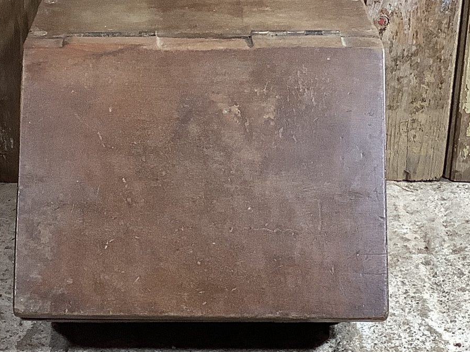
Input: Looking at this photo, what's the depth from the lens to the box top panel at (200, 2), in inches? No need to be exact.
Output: Estimated at 50 in.
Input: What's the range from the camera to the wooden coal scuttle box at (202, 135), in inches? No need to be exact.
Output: Around 46 in.
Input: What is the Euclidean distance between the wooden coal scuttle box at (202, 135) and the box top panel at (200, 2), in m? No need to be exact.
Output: That's roughly 0.18 m.
